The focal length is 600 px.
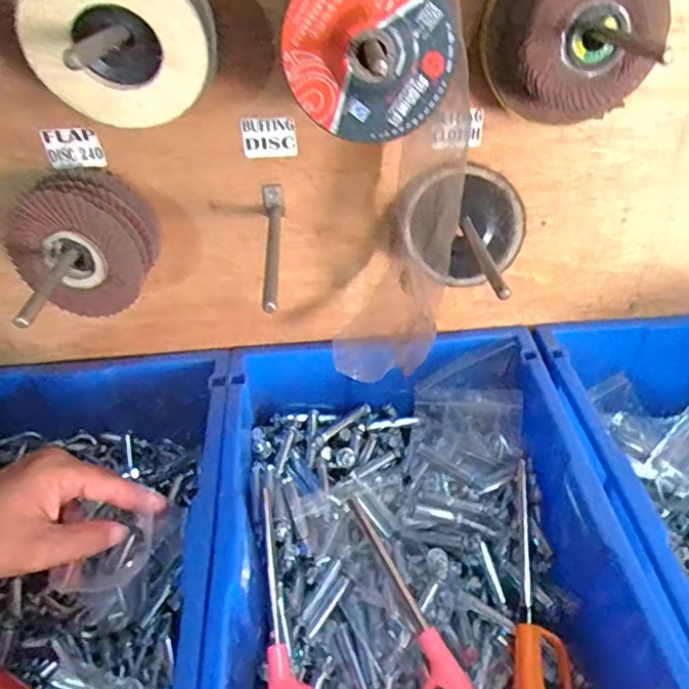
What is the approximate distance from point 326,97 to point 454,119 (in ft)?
0.462

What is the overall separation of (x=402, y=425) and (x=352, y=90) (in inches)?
13.89

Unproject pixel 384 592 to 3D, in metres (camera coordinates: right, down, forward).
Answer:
(0.033, 0.199, 0.488)

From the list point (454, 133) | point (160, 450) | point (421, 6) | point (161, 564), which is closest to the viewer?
point (421, 6)

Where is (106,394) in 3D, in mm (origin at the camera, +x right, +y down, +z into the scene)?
(-225, 47, 583)

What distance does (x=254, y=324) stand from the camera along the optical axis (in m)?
0.571

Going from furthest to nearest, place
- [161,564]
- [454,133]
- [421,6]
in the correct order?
[161,564] > [454,133] > [421,6]

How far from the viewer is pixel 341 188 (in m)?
0.480

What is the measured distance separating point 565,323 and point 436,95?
0.321m

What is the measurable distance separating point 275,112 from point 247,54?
0.152 feet

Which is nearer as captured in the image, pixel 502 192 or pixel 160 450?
pixel 502 192

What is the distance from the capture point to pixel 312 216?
1.619ft

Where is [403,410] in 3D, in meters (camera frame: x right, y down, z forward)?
(0.061, 0.067, 0.611)

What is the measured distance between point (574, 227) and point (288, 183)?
257mm

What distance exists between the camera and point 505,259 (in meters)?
0.465

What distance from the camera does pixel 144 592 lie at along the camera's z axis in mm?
490

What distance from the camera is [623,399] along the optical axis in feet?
2.106

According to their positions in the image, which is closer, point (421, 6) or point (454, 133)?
point (421, 6)

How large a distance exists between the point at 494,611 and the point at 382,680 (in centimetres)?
11.0

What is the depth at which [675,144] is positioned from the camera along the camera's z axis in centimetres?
47.5

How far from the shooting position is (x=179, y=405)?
0.636m

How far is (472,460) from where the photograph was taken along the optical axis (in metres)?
0.589
